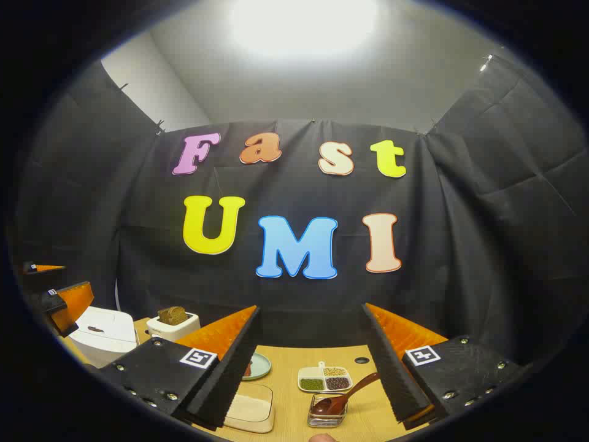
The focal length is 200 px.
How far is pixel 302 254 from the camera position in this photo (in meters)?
0.798

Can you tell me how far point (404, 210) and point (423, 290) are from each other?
0.431m

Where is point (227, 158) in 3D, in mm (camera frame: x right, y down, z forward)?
(-362, -379, 967)

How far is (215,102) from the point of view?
190.5 centimetres

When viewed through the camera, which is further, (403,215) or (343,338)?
(403,215)

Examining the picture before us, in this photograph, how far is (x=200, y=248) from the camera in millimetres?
828

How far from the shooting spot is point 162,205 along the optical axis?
34.97 inches

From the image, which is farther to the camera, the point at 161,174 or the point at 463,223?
the point at 161,174

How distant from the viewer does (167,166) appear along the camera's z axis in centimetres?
95.0

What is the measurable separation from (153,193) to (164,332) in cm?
85.9

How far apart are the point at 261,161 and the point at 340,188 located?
42.8cm

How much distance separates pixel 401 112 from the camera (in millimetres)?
1667

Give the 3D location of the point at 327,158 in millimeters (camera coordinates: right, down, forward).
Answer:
(160, -358, 927)

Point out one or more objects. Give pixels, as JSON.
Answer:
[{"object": "wooden spoon", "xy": [346, 396]}]

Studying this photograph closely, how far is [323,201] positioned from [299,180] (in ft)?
0.533

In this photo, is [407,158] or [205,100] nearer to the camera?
[407,158]

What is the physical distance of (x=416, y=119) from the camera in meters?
1.701

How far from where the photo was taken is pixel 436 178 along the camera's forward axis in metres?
0.808
